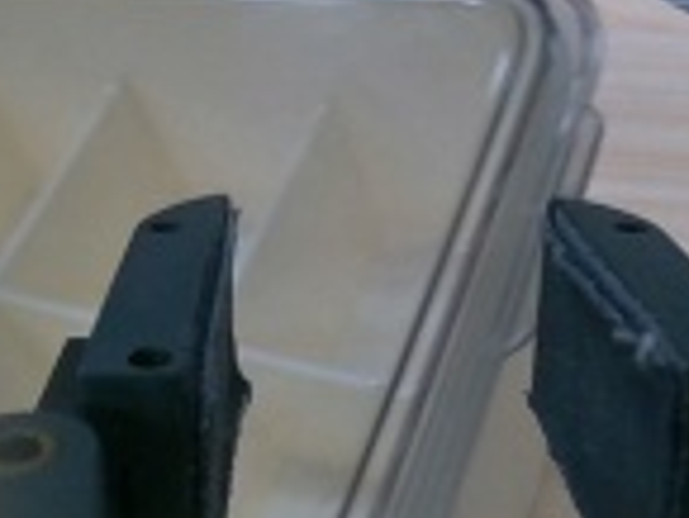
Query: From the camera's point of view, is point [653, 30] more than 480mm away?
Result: No
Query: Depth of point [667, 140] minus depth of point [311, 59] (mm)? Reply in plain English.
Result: It's 40mm farther away.
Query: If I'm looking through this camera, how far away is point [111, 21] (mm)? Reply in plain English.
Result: Approximately 229mm.
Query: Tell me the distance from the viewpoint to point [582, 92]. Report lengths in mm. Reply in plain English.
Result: The depth is 158mm.
